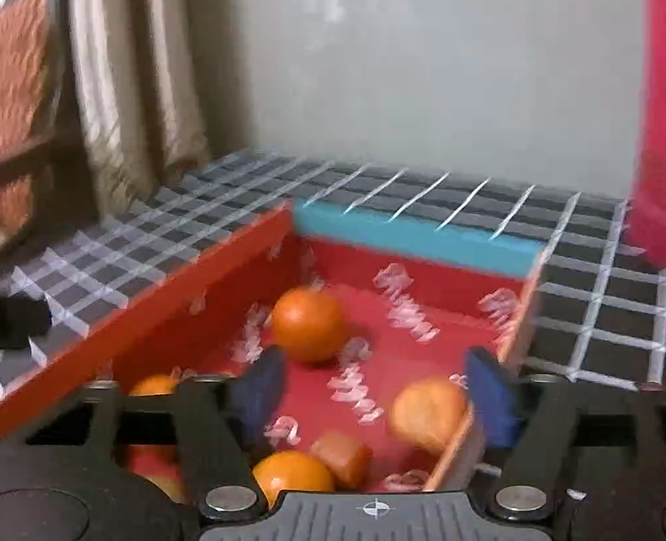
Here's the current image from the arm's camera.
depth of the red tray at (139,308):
23.5 cm
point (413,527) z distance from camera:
5.4 cm
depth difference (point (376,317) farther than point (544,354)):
4.3 cm
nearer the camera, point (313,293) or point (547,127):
point (313,293)
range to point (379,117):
54.6 cm
